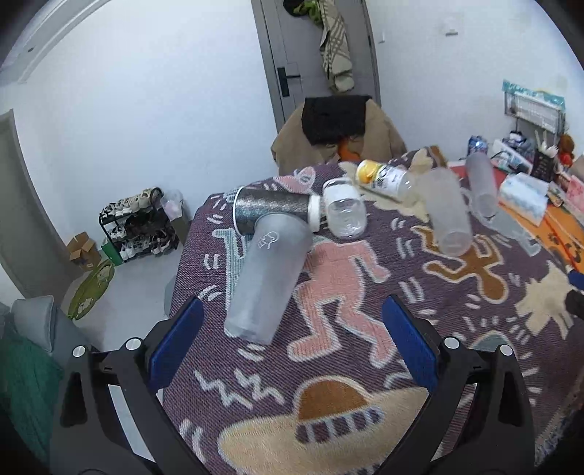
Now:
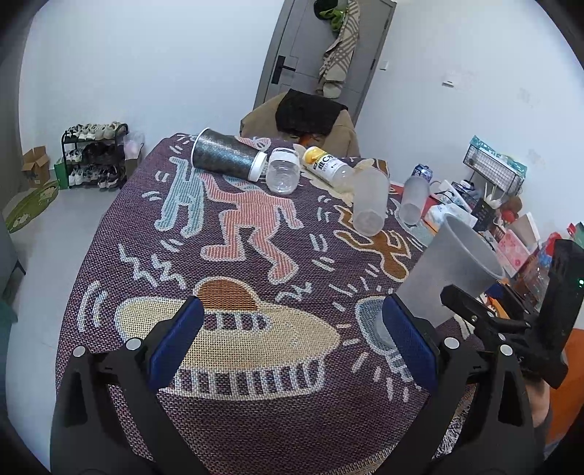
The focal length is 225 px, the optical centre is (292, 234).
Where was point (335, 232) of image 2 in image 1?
[424, 267]
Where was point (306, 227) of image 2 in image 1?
[393, 274]
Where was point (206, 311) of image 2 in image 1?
[315, 422]
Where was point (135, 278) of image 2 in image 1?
[226, 404]
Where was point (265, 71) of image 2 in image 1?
[272, 89]
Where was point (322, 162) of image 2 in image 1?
[380, 178]
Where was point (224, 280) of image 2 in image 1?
[324, 381]
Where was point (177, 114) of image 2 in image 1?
[204, 160]
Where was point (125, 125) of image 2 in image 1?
[157, 189]
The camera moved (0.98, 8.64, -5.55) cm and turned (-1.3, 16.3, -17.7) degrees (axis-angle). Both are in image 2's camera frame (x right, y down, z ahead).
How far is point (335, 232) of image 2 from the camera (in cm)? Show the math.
Same point in image 1: (424, 267)
Lens distortion: too large to triangulate
Depth ≈ 37.5 cm
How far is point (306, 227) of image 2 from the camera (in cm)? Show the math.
Same point in image 1: (393, 274)
Lens distortion: too large to triangulate
Depth ≈ 36.5 cm
